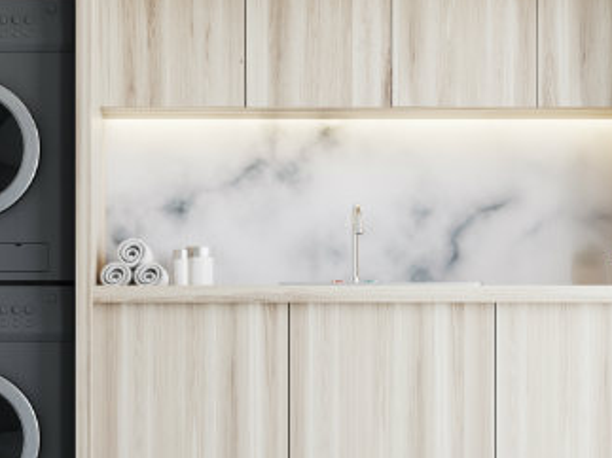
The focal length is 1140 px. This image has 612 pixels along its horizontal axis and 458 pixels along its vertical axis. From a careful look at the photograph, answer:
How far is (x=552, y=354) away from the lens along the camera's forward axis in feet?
10.1

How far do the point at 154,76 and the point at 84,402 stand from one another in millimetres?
942

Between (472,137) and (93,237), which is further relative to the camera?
(472,137)

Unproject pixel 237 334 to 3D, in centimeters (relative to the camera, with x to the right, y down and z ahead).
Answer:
(-18, 28, 301)

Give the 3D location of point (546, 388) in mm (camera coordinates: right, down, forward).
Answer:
(633, 424, 3069)

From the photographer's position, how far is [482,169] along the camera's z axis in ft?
11.8

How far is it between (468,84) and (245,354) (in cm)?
100

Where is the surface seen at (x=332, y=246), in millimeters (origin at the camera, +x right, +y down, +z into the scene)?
(81, 56, 3555)

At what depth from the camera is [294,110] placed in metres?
3.31

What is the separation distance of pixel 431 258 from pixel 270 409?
833mm

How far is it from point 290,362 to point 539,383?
657 millimetres

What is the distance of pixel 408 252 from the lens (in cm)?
357

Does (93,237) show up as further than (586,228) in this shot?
No

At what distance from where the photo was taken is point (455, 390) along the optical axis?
10.0 ft

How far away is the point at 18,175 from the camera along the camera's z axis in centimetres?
296

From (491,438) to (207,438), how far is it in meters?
0.75

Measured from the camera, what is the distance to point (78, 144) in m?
2.96

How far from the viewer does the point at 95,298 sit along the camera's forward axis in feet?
9.77

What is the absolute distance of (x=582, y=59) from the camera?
331 cm

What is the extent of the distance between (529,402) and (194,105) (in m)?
1.23
